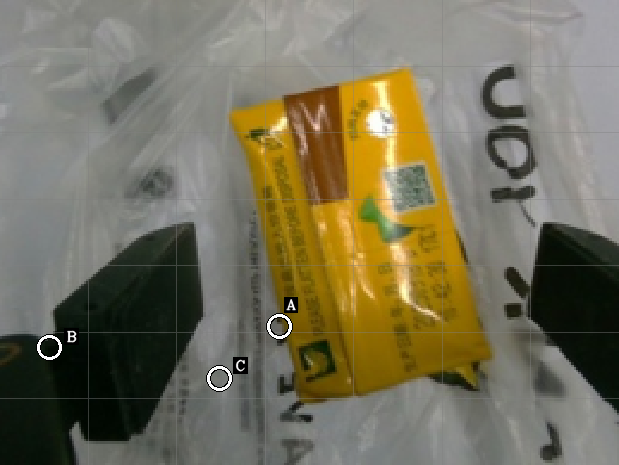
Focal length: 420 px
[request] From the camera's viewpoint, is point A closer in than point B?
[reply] No
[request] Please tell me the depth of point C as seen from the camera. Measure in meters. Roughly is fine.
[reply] 0.18 m from the camera.
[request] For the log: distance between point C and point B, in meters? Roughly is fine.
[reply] Close to 0.12 m.
